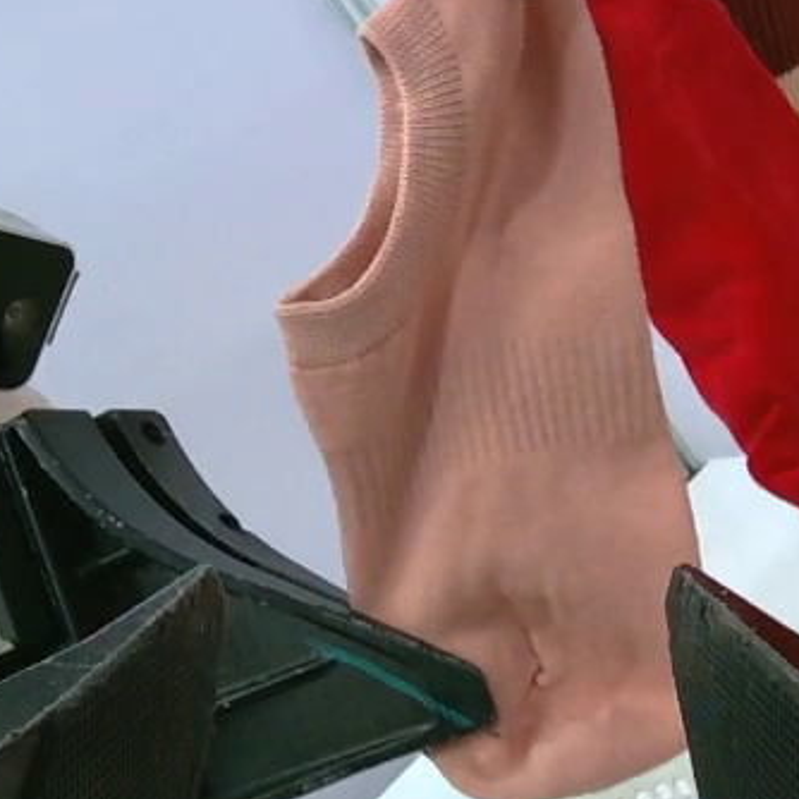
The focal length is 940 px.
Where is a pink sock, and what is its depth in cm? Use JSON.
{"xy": [470, 350], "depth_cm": 19.9}
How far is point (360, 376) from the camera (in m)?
0.193
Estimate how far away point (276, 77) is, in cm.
92.5
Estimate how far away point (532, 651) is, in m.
0.202
